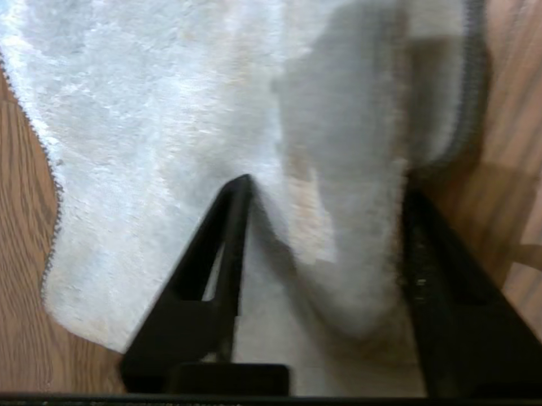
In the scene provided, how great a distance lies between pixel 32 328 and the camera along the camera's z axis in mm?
227

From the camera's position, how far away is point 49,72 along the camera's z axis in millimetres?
136

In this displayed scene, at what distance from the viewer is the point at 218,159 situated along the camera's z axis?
130 millimetres

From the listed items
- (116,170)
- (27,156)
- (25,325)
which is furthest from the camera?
(25,325)

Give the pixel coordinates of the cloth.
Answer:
(153, 112)

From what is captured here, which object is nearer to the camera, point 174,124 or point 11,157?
point 174,124

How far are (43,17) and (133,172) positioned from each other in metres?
0.060

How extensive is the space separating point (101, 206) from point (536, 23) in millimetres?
164

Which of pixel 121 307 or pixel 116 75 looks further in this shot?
pixel 121 307

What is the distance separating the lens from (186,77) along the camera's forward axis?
123 millimetres

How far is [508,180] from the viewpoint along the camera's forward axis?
11.6cm

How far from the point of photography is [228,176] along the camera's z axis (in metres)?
0.131

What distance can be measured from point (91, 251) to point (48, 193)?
41 mm

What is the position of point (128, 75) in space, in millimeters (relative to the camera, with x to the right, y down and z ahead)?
(-51, -46, 130)

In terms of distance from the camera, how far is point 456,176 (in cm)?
12.2

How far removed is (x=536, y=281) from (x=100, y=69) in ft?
0.573

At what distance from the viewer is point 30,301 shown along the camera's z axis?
0.216m

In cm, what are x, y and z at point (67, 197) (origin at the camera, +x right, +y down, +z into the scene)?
(-8.4, -0.3, 15.4)
